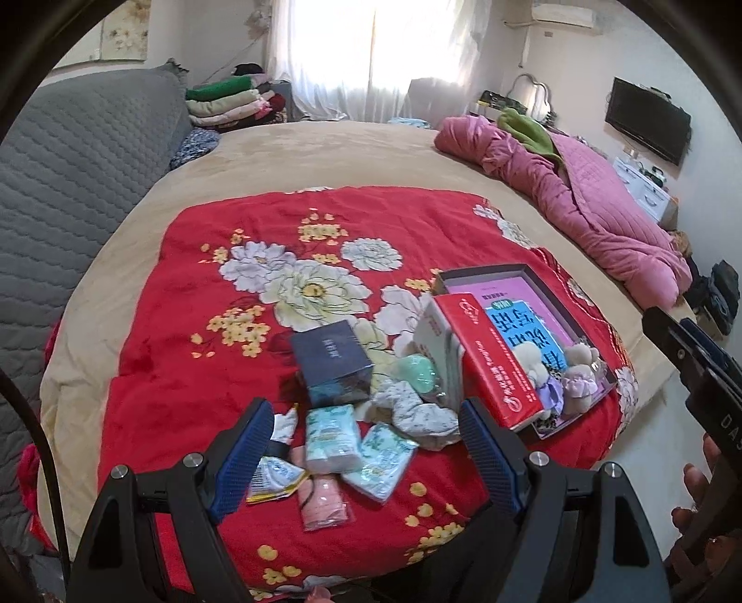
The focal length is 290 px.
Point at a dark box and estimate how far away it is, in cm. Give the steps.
Pixel: (336, 367)
Edges: (302, 375), (367, 355)
Span in pixels = √((367 − 302)² + (375 − 355)²) = 68 px
Actual span ≈ 7.1 cm
Distance = focal length × actual span / span in pixels = 290 × 7.1 / 68 = 30.3 cm
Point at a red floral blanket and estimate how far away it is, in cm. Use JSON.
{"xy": [246, 273], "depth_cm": 46.6}
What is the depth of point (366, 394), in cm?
33.1
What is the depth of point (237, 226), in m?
0.533
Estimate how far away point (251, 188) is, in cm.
68.9
